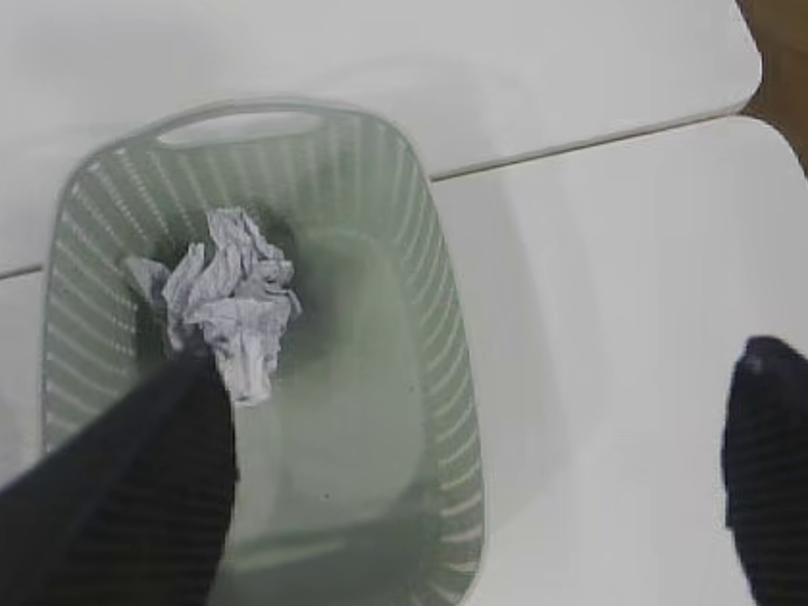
- if the hand moves 49 centimetres straight ahead, does it still fall short of the basket near (358, 514)
Answer yes or no.
- No
- quick check: the basket near (358, 514) left or right of the tool tip
- Left
- Tool frame: the basket near (358, 514)'s up/down offset from the tool axis?
- Down 23.5 centimetres
